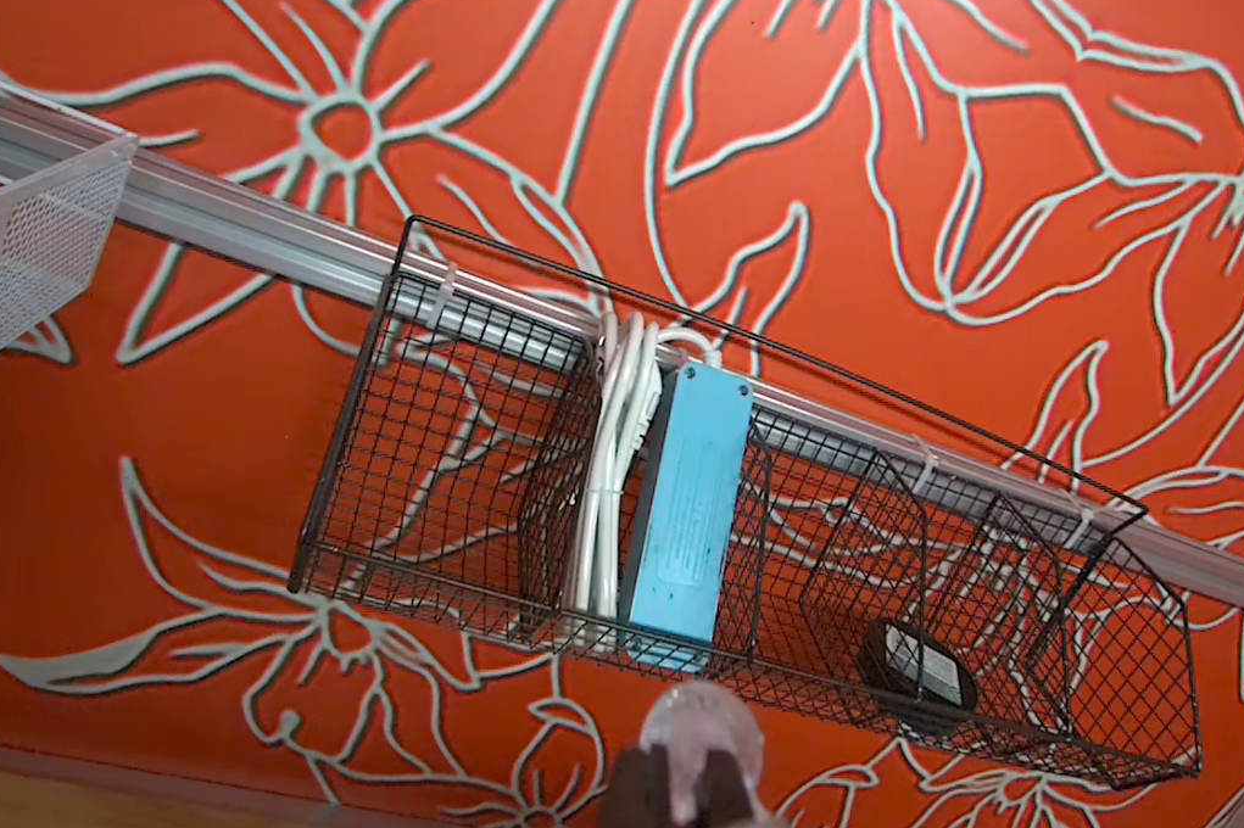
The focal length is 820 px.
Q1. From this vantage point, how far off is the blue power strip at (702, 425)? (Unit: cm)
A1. approx. 47.6 cm

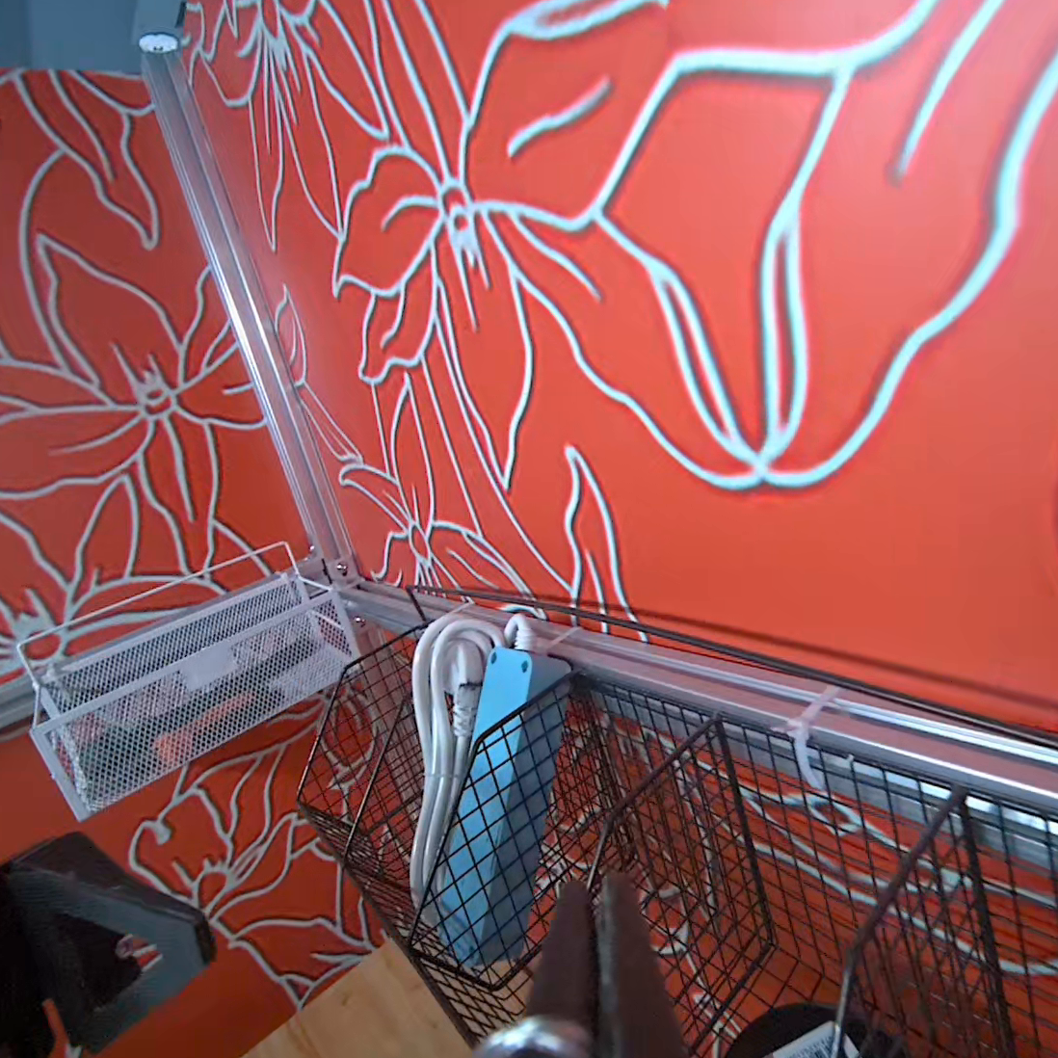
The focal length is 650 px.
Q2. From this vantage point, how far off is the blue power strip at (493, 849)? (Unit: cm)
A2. approx. 35.4 cm

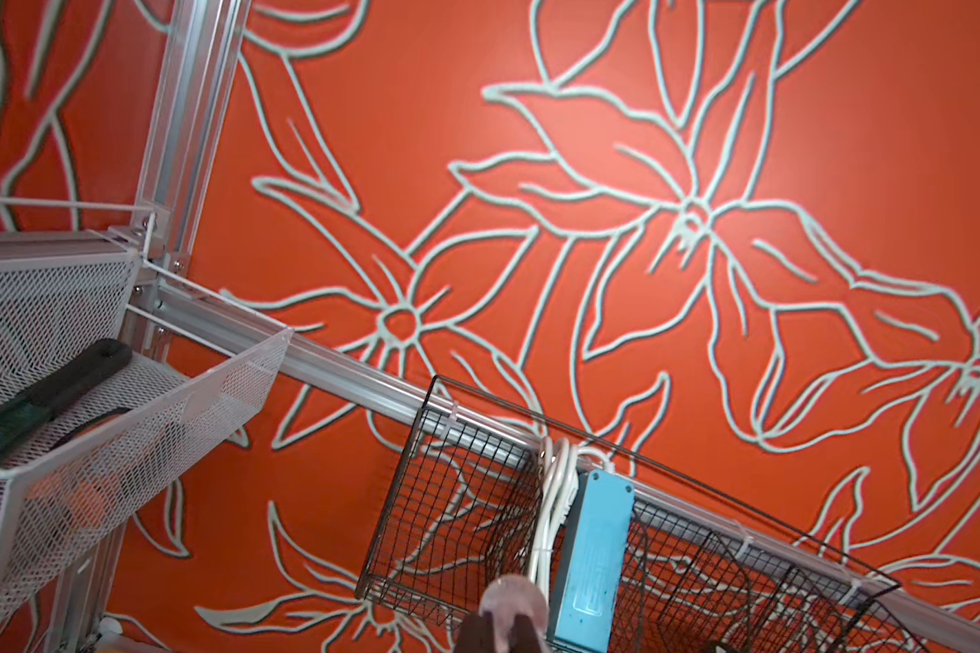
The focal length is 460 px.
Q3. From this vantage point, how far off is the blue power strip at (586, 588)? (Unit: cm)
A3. approx. 40.8 cm

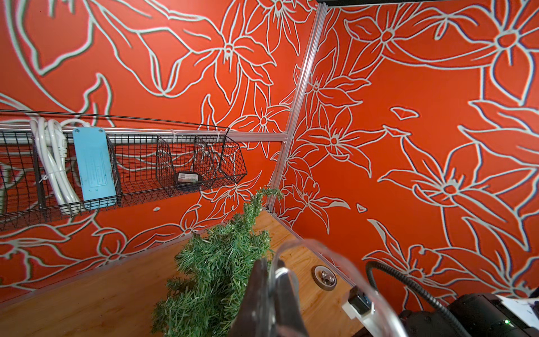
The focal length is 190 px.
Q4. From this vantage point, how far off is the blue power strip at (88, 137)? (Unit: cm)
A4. approx. 39.0 cm

